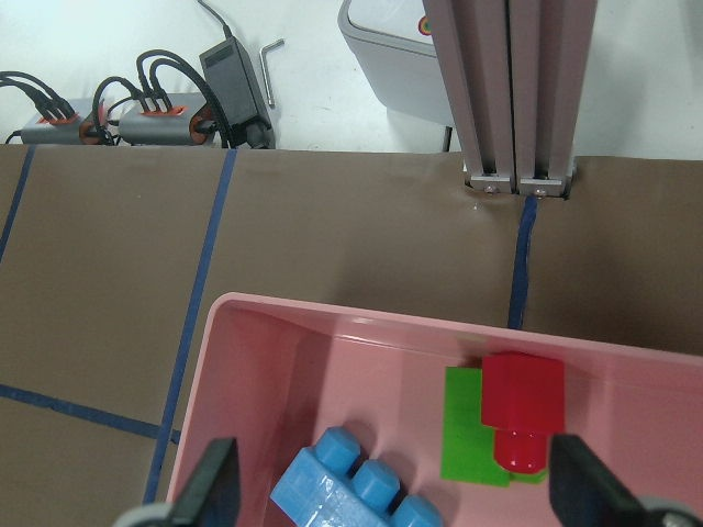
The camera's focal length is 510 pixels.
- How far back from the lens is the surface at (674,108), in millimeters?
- 400 mm
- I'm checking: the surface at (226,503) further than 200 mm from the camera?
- no
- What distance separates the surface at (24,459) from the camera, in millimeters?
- 432 mm
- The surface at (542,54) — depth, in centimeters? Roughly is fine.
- 22 cm
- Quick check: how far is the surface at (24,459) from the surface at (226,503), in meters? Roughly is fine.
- 0.41 m
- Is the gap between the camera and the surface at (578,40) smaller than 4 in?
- no
